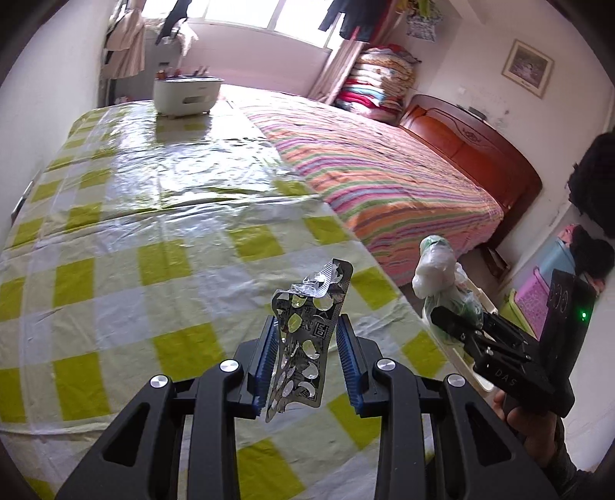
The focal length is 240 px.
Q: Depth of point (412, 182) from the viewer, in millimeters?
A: I'd say 702 mm.
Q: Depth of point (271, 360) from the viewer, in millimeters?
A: I'd say 89 mm.
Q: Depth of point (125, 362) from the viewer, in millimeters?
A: I'd say 133 mm.
